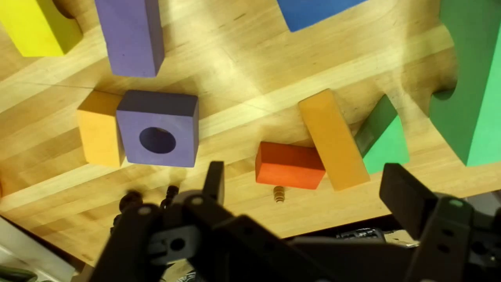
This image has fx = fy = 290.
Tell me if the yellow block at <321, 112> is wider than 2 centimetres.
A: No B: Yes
B
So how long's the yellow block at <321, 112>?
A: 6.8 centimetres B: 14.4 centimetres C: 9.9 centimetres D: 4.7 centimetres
C
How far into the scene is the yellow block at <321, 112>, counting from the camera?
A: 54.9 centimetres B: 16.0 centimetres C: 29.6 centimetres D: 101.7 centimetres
C
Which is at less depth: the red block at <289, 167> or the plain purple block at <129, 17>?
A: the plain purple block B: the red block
A
